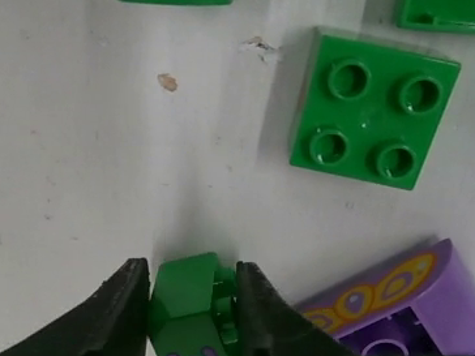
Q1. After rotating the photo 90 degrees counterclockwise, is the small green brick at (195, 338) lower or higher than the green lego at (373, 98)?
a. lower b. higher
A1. a

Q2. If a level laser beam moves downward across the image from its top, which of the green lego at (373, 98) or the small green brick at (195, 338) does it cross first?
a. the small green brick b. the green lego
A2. b

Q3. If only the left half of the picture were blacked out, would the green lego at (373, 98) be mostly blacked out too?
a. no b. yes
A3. a

